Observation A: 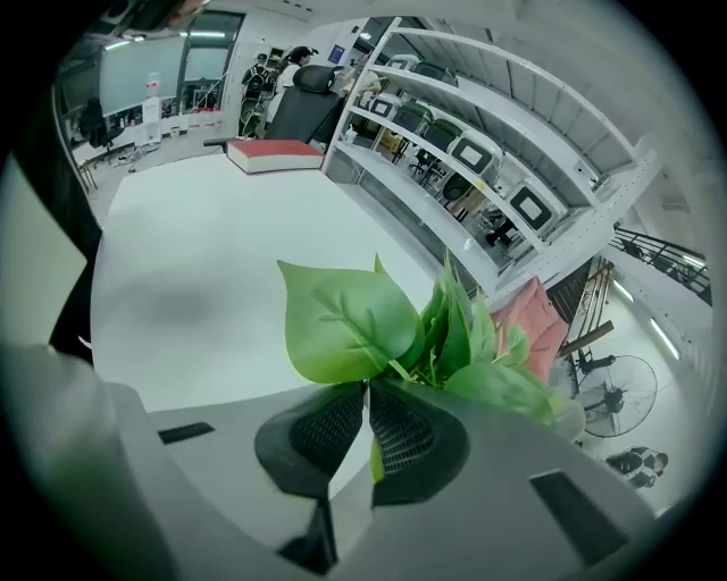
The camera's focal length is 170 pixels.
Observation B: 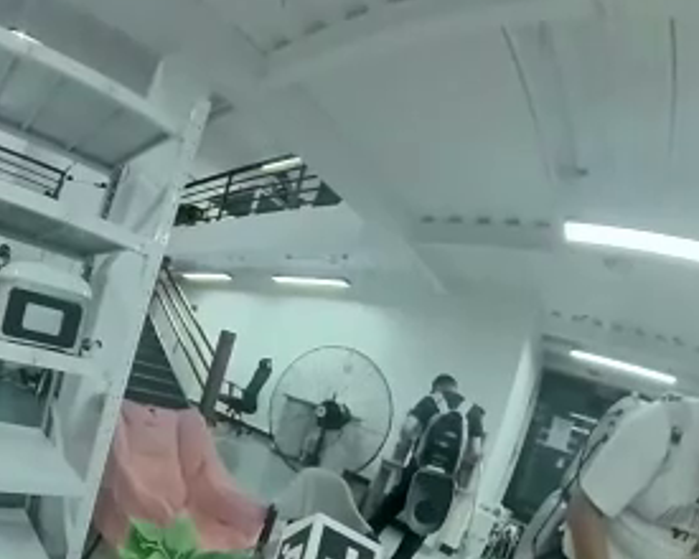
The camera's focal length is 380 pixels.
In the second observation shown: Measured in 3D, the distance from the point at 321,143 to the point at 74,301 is 214.0 cm.
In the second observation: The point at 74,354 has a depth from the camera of 94.1 cm.
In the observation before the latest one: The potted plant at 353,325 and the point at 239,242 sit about 27.6 cm from each other.
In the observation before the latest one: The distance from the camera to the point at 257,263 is 24.3 cm.
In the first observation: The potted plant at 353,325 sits 9.8 cm from the camera.
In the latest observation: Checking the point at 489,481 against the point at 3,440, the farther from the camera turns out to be the point at 489,481.
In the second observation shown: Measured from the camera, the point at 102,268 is 137.5 cm away.
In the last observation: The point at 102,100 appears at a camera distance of 108.2 cm.
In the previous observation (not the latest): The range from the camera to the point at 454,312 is 10.9 cm.
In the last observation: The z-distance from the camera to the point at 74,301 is 95.3 cm.
